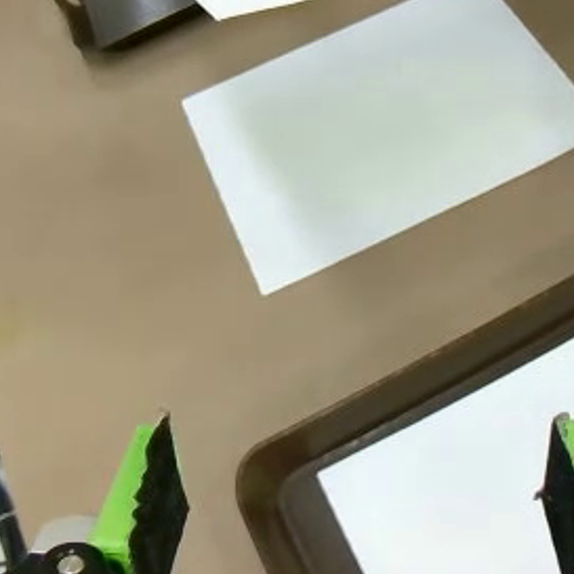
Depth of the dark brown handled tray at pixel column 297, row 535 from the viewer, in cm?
44.7

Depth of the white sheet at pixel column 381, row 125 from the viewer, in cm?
60.1

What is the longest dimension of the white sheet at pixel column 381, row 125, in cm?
29.1

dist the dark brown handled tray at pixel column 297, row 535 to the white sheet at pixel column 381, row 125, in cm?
31.8

